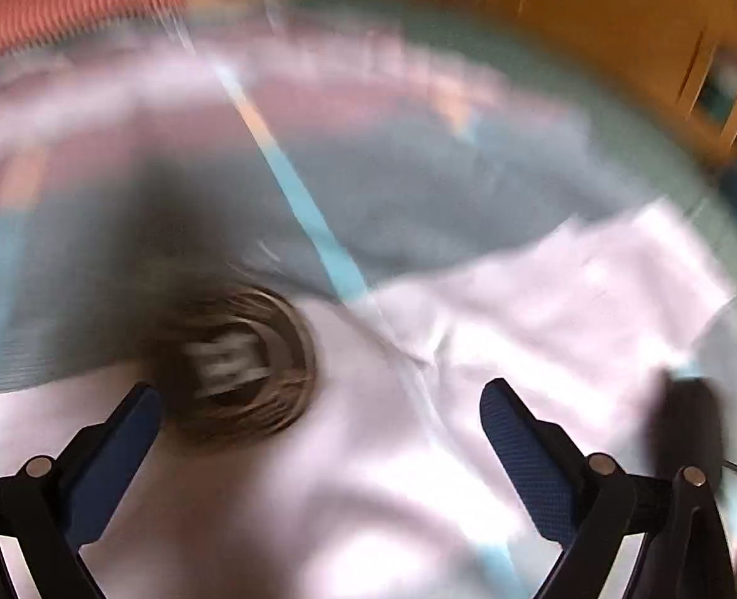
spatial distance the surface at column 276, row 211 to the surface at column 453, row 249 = 10.1 cm
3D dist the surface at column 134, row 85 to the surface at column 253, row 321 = 30.1 cm
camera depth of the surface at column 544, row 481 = 7.4 cm
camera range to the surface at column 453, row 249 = 21.2 cm
